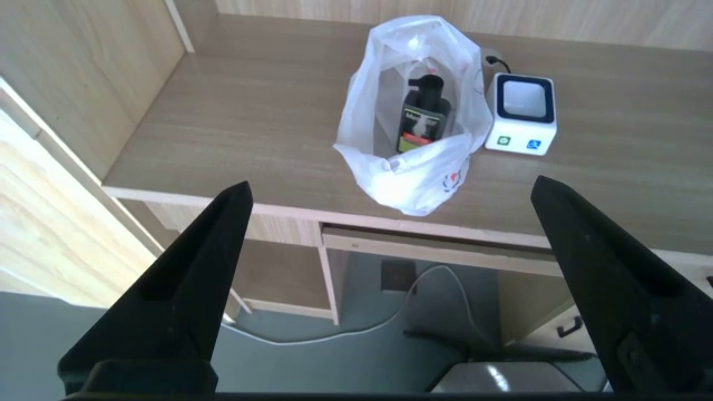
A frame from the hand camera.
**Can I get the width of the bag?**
I'd say 20.5 cm.

